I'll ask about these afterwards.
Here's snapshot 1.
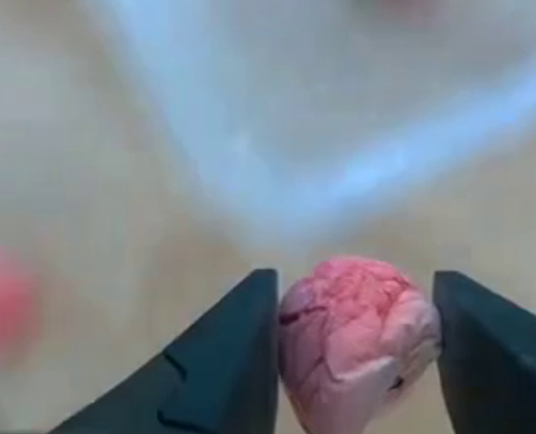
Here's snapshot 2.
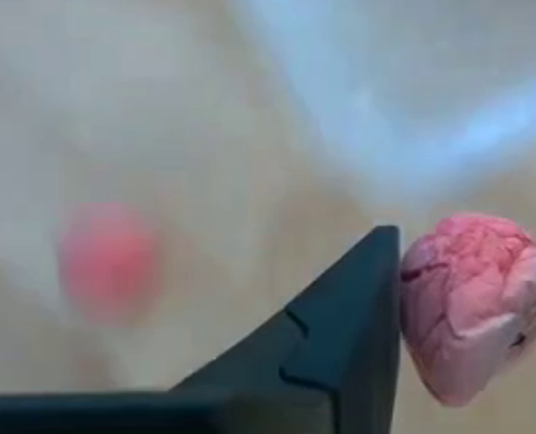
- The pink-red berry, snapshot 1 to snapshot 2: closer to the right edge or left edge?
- Right edge.
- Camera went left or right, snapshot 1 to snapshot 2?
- Left.
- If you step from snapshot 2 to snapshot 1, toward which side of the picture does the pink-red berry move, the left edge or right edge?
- Left edge.
